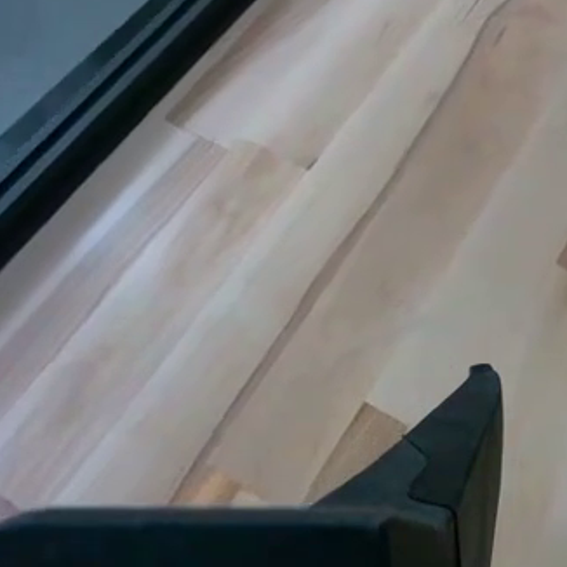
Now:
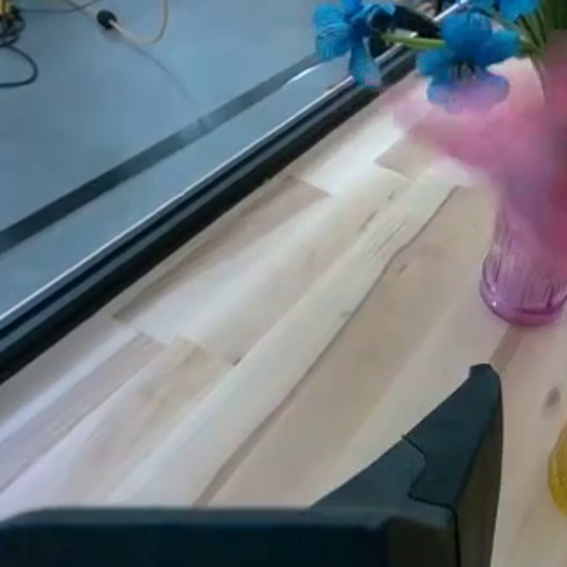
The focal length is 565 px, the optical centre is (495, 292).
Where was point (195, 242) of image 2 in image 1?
[245, 20]
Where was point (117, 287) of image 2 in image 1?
[165, 82]
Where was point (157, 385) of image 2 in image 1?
[227, 194]
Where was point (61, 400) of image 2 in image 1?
[130, 216]
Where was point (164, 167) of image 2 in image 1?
out of view
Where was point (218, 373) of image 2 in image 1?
[292, 177]
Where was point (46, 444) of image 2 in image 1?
[123, 264]
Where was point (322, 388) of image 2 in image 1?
[414, 191]
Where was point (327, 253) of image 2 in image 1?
[404, 22]
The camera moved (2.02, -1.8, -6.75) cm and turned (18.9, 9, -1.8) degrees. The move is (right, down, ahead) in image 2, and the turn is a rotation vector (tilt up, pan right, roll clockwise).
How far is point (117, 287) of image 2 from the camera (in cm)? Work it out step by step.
In image 1: (165, 82)
Lens distortion: small
Corrected for the turn = (165, 82) rotated by (-18.9, -9, 1.8) degrees = (67, 254)
Shift in x = 67 - 117 = -50 px
Pixels from centre = 67 - 495 = -428 px
Depth = (focal length * move right - pixels from centre * move ahead) / shift = (565 * 2.02 - (-428) * (-6.75)) / (-50) = (1141.3 - 2889) / (-50) = -1747.7 / (-50) = 35.0 cm
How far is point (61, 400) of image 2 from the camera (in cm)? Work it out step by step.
In image 1: (130, 216)
Lens distortion: too large to triangulate
Estimated depth: about 30.9 cm
